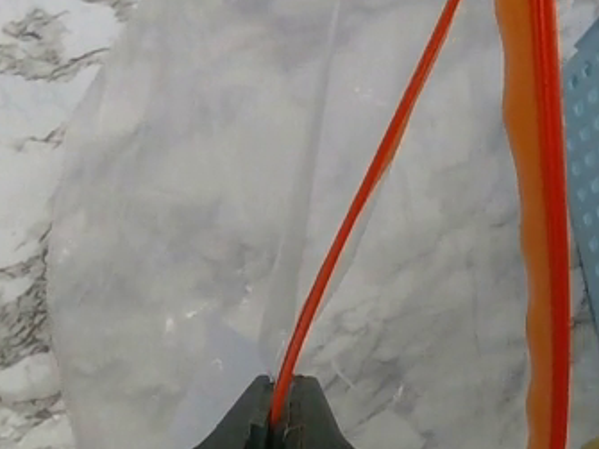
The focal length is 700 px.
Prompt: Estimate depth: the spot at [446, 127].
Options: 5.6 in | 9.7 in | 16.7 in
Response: 16.7 in

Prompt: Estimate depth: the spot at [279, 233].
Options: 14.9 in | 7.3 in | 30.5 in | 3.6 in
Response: 14.9 in

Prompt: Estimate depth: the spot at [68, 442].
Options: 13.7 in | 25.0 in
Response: 13.7 in

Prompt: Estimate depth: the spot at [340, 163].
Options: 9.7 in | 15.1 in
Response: 15.1 in

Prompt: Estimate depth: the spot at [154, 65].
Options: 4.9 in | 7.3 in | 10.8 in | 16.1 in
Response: 16.1 in

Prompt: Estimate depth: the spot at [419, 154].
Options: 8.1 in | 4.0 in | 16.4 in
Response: 16.4 in

